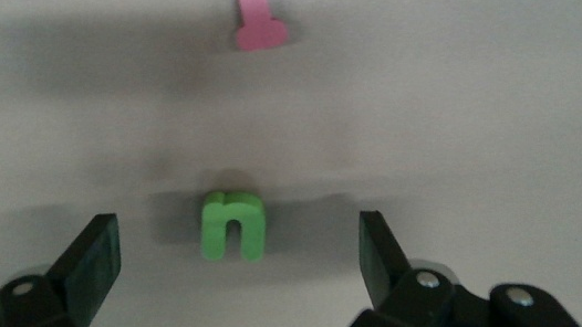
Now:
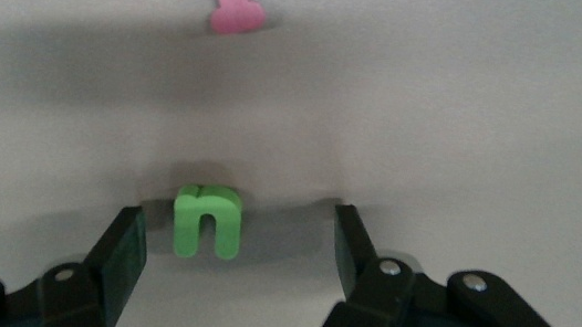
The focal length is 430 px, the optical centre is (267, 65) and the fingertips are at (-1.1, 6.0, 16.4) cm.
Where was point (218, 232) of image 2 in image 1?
[244, 237]
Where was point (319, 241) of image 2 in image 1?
[339, 232]
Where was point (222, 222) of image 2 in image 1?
[248, 228]
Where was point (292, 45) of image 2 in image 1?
[312, 59]
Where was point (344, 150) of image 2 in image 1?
[361, 146]
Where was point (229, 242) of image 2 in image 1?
[254, 245]
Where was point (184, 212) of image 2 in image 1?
[211, 219]
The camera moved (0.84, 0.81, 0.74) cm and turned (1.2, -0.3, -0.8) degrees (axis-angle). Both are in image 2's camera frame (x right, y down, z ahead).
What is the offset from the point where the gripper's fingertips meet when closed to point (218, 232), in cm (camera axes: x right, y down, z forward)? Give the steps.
In image 1: (244, 237)
Lens distortion: small
Corrected for the turn = (244, 237) rotated by (-1.2, 0.3, 0.8) degrees = (244, 247)
Shift in x = 244 - 218 = 26 px
Pixels from centre = 244 - 267 = -23 px
Depth = (focal length * move right - pixels from centre * move ahead) / shift = (430 * 0.84 - (-23) * 0.74) / 26 = (361.2 - (-17.02)) / 26 = 378.22 / 26 = 14.5 cm
Right of the camera = (x - centre x) * depth / focal length = (218 - 267) * 14.5 / 430 = -1.7 cm
Down from the camera = (y - centre y) * depth / focal length = (232 - 65) * 14.5 / 430 = 5.6 cm
Offset = (right, down, depth) - fingertips = (-1.7, 5.6, 14.5) - (-1.1, 6.0, 16.4) = (-0.6, -0.4, -1.9) cm
Between the fingers? yes
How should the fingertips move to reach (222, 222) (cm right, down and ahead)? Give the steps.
In image 1: (248, 228)
Lens distortion: small
Corrected for the turn = (248, 228) rotated by (-1.2, 0.3, 0.8) degrees = (248, 238)
Shift in x = 248 - 222 = 26 px
Pixels from centre = 248 - 267 = -19 px
Depth = (focal length * move right - pixels from centre * move ahead) / shift = (430 * 0.84 - (-19) * 0.74) / 26 = (361.2 - (-14.06)) / 26 = 375.26 / 26 = 14.4 cm
Right of the camera = (x - centre x) * depth / focal length = (222 - 267) * 14.4 / 430 = -1.5 cm
Down from the camera = (y - centre y) * depth / focal length = (222 - 65) * 14.4 / 430 = 5.3 cm
Offset = (right, down, depth) - fingertips = (-1.5, 5.3, 14.4) - (-1.1, 6.0, 16.4) = (-0.4, -0.7, -2.0) cm
Between the fingers? yes
